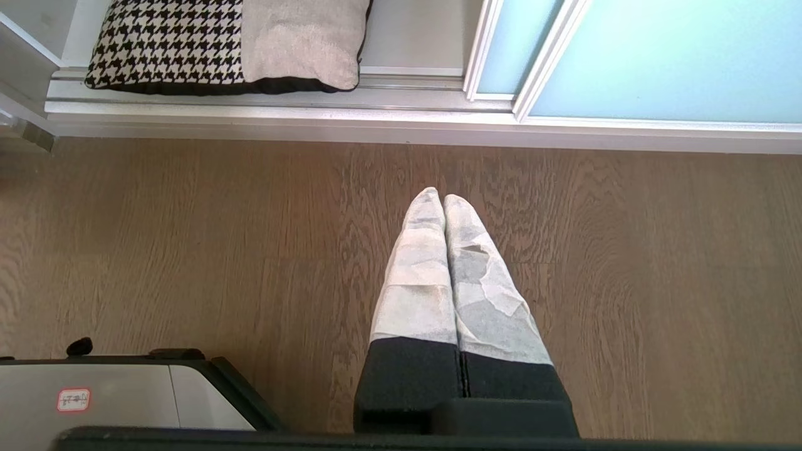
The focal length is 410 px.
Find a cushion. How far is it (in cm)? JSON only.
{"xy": [225, 43], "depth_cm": 62.3}
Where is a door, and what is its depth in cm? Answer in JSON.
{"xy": [665, 56], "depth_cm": 55.6}
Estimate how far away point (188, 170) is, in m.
0.778
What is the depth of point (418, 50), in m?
0.752
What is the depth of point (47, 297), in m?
0.712
